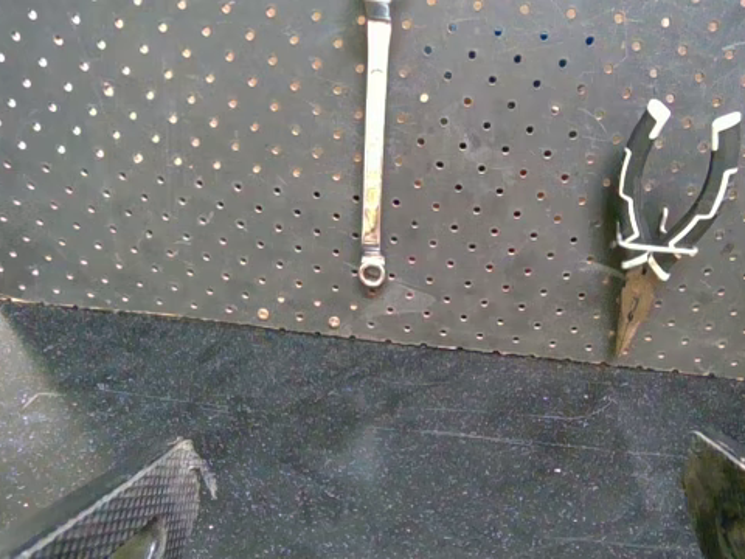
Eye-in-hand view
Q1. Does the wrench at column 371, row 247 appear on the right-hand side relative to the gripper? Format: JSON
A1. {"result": false}

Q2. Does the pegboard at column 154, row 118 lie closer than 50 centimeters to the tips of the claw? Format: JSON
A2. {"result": true}

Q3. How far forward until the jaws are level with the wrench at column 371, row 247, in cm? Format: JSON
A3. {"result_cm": 23.7}

